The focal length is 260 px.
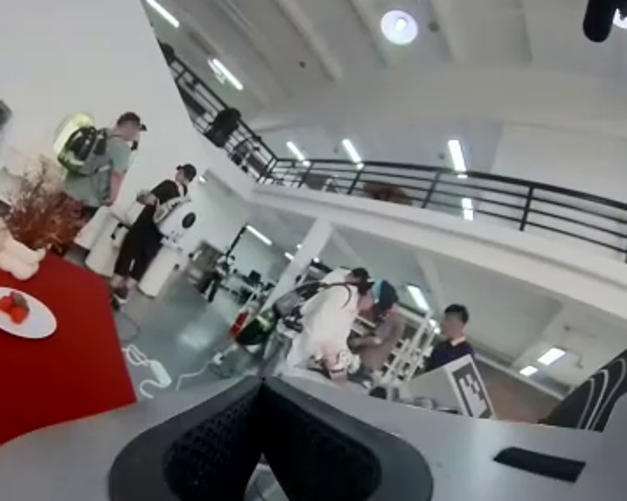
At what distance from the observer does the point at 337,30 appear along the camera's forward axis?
4.294 m

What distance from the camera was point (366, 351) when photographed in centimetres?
264.3

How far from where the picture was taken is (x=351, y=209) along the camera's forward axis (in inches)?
153.54

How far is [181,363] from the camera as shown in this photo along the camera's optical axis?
6.525 ft

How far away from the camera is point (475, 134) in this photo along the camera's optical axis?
4.822 meters

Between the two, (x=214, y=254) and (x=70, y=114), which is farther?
(x=214, y=254)

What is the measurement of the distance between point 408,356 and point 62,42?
16.961ft

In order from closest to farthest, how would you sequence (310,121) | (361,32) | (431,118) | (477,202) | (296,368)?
(296,368), (477,202), (361,32), (431,118), (310,121)

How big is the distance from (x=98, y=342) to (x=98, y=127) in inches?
124.86

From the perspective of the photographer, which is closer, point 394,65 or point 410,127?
point 394,65

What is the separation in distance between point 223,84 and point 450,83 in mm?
4785

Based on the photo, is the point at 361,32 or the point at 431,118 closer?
the point at 361,32

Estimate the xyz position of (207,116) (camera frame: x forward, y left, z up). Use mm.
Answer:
(4690, 2046, 2743)

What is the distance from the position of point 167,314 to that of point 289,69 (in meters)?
5.632

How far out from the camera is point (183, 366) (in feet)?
6.380

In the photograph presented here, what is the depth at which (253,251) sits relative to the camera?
5425mm

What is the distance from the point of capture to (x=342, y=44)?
179.16 inches

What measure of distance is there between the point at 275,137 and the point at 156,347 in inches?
223.71

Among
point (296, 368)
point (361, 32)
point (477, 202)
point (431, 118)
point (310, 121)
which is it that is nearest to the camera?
point (296, 368)

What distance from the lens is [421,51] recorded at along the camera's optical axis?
4138 mm

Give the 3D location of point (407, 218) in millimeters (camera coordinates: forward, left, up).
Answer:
(3273, -1159, 393)

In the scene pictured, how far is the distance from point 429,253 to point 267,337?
2.213 meters

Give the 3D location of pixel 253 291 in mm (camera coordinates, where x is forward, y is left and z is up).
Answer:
(5070, 1168, -819)
